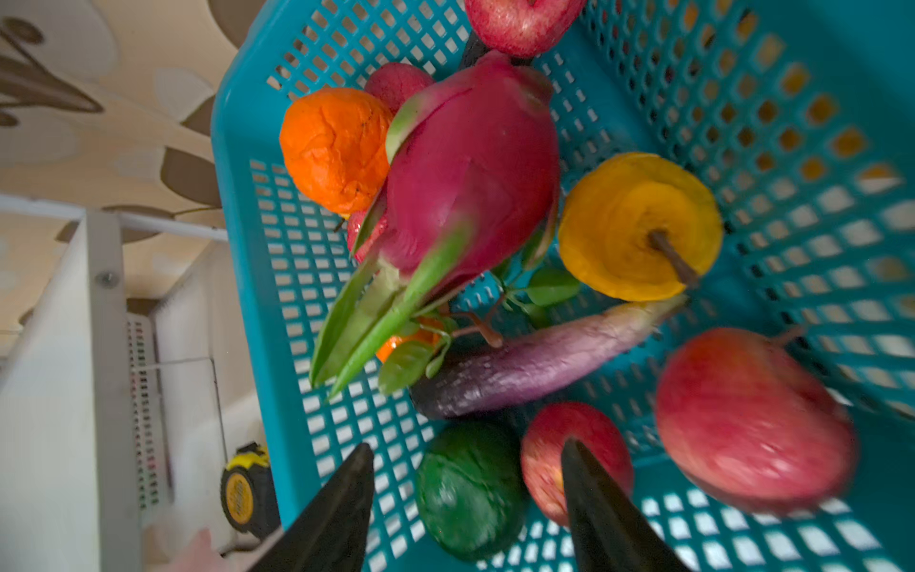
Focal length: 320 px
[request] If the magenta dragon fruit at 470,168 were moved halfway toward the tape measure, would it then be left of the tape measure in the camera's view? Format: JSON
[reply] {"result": "no"}
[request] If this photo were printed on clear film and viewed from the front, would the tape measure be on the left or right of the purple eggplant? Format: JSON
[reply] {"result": "left"}
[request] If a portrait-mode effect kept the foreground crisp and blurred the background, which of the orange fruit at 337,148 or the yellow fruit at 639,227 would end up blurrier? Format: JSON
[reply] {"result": "the orange fruit"}
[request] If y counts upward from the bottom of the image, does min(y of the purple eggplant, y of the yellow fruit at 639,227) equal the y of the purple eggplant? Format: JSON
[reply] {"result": "yes"}
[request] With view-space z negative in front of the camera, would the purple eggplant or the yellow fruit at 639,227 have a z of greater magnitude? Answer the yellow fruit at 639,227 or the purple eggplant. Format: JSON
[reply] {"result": "the purple eggplant"}
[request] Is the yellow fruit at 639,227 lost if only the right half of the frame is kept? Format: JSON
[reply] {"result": "no"}
